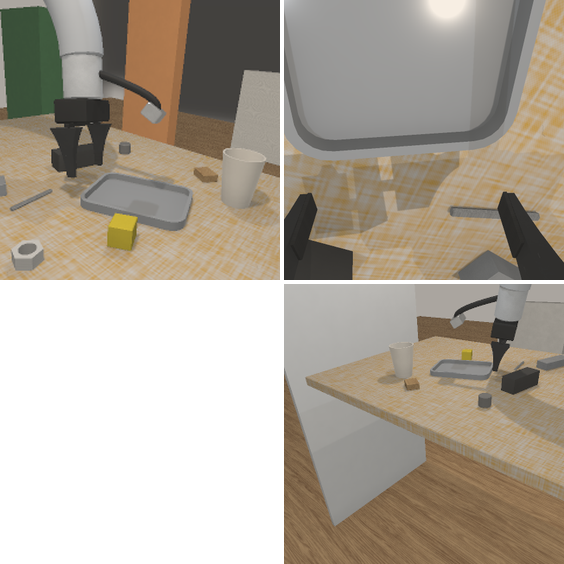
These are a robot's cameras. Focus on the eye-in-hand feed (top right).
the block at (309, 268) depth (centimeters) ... 17.8
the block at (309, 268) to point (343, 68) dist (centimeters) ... 13.5
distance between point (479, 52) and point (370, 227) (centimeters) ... 14.3
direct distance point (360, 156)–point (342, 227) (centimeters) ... 7.6
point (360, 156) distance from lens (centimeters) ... 14.9
